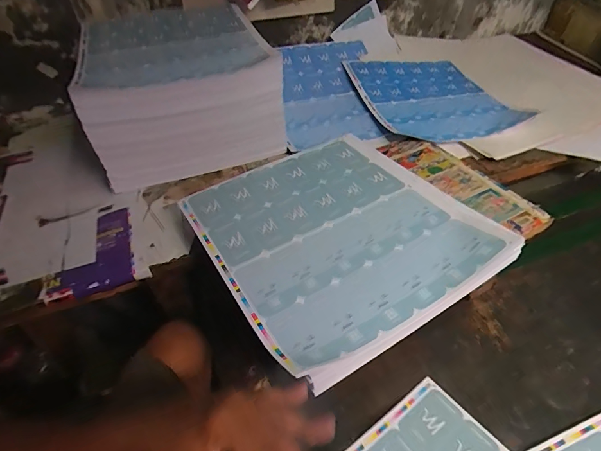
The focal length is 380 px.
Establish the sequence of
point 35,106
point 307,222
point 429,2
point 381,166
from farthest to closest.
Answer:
point 429,2, point 35,106, point 381,166, point 307,222

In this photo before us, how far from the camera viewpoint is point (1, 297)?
1.987ft

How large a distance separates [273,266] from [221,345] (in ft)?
0.712

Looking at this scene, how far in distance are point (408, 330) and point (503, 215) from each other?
1.005ft

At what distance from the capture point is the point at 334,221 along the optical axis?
59.5 cm

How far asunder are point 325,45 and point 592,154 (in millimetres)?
705

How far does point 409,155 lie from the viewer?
785mm

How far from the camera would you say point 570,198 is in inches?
33.17

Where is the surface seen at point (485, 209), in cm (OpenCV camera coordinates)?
(31.7, -2.7, 65.3)

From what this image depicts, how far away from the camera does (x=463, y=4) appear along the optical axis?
3.808ft

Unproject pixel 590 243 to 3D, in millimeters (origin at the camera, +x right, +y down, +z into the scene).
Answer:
(576, 35, 756)

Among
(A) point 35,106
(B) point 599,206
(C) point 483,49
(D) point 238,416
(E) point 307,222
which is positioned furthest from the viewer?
(C) point 483,49

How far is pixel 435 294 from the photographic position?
48.0 cm

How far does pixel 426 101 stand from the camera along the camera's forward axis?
37.64 inches

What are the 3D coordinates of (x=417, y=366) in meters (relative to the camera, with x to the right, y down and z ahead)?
(0.181, 0.219, 0.590)

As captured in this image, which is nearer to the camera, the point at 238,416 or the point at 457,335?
the point at 238,416

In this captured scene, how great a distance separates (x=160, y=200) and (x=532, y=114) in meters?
0.848

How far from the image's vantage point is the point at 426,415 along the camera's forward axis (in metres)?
0.533

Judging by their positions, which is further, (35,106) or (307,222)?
(35,106)

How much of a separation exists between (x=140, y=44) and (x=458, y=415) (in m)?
0.949

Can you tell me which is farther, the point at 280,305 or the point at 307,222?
the point at 307,222

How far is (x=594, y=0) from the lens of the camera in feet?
3.867

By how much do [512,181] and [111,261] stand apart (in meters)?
0.831
